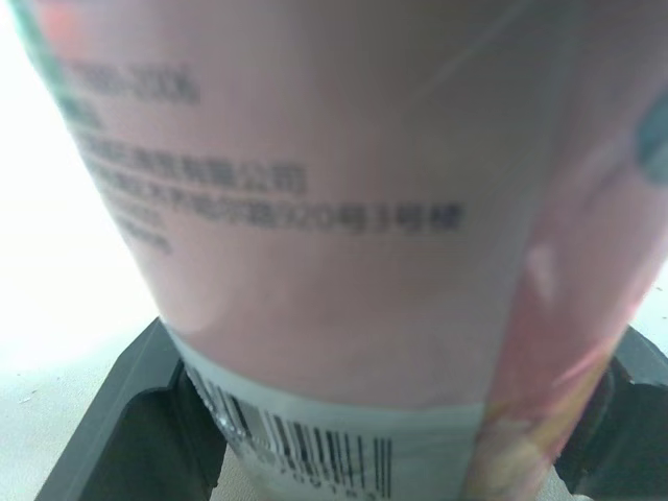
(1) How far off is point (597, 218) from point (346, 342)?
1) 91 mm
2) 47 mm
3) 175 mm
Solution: 2
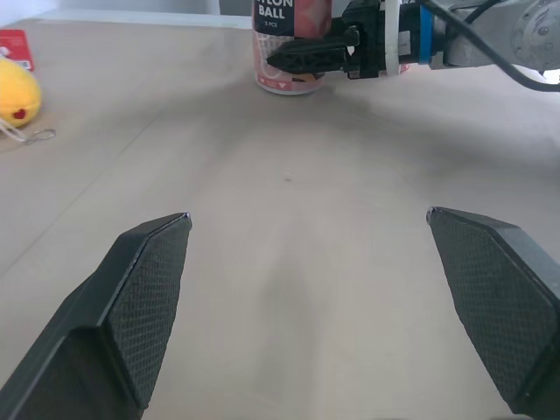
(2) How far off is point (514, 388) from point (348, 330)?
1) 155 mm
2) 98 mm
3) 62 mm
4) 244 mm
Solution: 2
